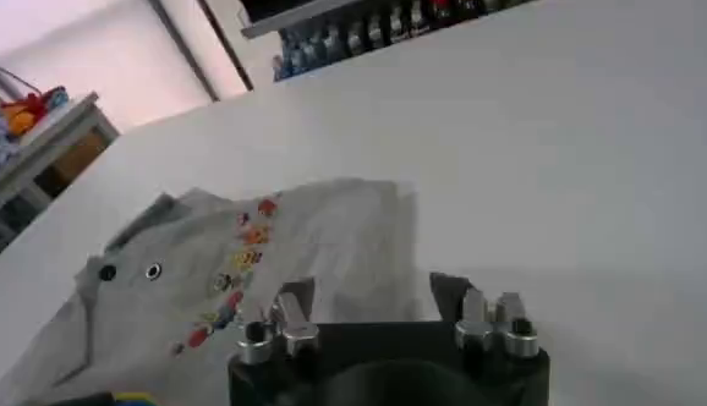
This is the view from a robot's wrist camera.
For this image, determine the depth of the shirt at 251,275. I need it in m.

0.306 m

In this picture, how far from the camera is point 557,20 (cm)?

43.2 cm

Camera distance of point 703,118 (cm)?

26.1 cm

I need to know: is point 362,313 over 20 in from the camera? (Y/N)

N

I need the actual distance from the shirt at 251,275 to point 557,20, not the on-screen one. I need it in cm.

41.3 cm

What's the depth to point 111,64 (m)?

2.203 m

